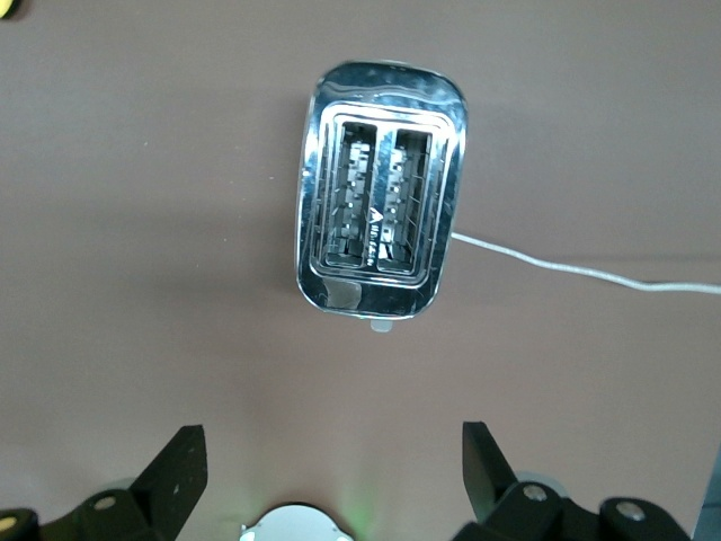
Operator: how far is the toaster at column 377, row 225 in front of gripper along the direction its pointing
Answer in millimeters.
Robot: I'd say 277 millimeters.
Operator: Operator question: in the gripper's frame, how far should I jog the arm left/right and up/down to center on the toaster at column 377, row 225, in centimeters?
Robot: You'd move 2.8 centimeters to the right and 7.4 centimeters up.
